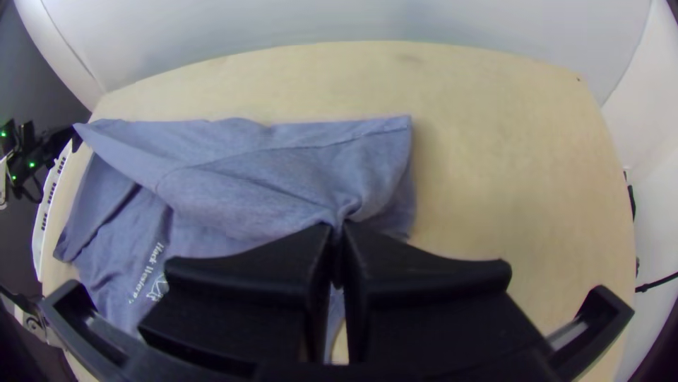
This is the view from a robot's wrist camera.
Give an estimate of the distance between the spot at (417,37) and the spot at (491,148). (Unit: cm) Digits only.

30.2

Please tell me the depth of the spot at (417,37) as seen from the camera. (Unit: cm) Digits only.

40.1

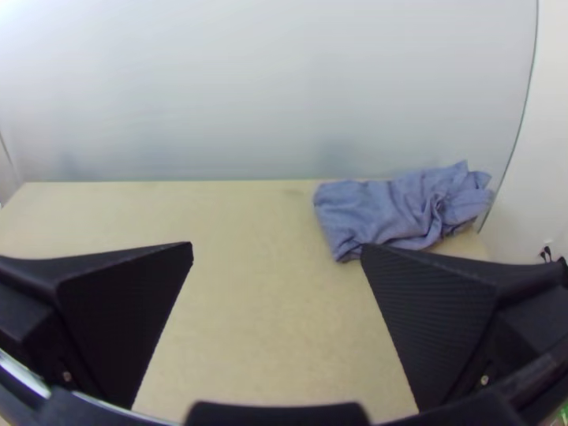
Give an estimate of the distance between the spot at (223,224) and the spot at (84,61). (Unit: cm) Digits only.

56.2

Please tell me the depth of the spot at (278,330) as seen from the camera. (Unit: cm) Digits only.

29.7

